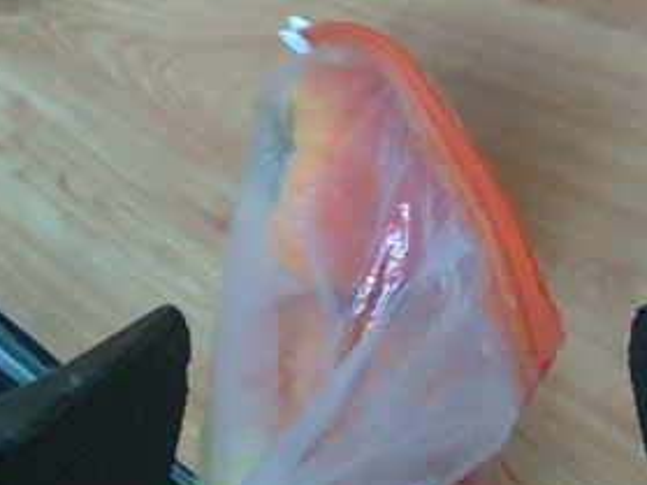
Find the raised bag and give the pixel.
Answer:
[381,430]

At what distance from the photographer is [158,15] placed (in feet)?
1.55

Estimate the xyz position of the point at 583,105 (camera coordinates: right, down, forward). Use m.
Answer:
(0.097, -0.051, 0.327)

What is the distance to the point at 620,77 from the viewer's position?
319 millimetres

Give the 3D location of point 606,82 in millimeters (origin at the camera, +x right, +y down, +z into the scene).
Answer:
(105, -59, 322)

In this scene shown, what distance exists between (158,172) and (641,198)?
0.818ft

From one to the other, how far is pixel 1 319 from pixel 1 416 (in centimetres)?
46.1

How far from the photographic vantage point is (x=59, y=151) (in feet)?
1.69

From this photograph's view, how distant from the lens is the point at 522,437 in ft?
1.10

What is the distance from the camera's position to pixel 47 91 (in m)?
0.53

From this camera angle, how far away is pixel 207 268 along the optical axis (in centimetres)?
44.0

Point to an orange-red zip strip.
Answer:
[474,198]

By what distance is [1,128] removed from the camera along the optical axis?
1.806 feet

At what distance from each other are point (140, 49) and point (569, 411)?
0.956 ft

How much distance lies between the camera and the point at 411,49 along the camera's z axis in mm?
376
